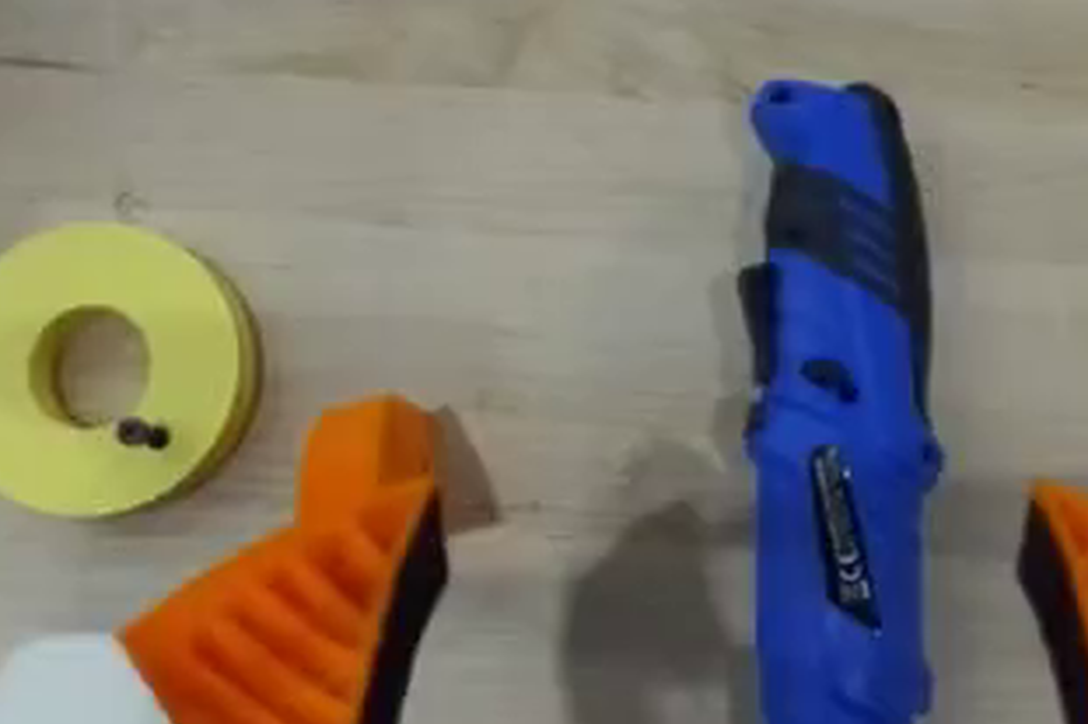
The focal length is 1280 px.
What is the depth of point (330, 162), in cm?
40.3
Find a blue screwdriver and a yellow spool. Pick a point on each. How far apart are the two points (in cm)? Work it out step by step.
Blue screwdriver: pixel (837, 302), depth ~ 35.9 cm
Yellow spool: pixel (61, 463), depth ~ 37.8 cm
Offset across the image ~ 23.2 cm
Depth offset = 37.8 - 35.9 = 1.9 cm
Straight-line distance = sqrt(offset across the image**2 + depth offset**2) = sqrt(23.2**2 + 1.9**2) = 23.3 cm
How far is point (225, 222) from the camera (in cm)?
40.1
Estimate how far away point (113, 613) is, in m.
0.39
